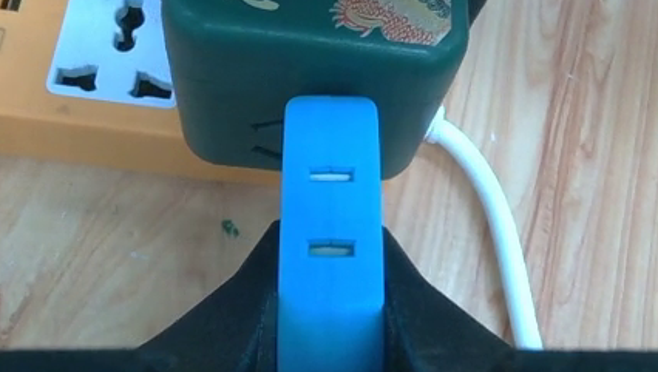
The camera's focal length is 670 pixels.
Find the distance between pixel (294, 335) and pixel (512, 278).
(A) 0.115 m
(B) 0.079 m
A
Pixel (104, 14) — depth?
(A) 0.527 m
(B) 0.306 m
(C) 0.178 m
C
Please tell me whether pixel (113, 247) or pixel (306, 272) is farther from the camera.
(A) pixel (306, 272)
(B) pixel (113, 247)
B
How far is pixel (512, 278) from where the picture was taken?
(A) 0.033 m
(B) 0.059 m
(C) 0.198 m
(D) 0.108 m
C
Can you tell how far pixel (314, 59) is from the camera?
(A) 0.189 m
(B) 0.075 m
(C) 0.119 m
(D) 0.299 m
C
